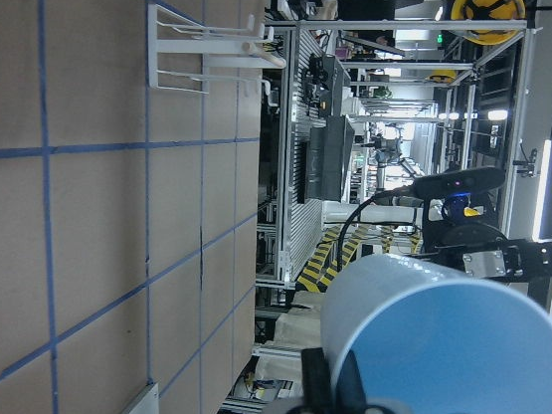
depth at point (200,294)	106.0 cm
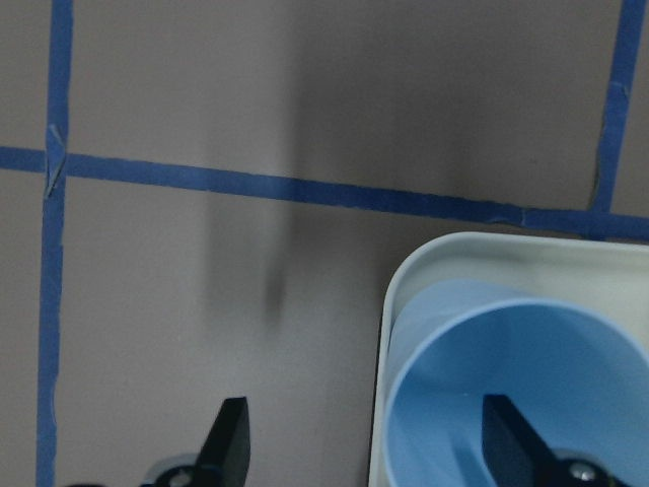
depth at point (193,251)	21.3 cm
